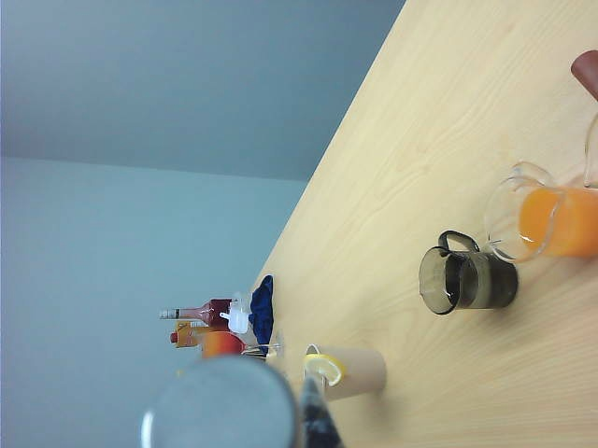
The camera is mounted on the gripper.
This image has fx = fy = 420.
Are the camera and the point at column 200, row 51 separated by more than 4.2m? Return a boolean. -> false
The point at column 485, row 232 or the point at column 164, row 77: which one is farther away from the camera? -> point at column 164, row 77
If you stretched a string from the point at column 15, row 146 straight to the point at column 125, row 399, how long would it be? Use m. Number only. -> 1.52
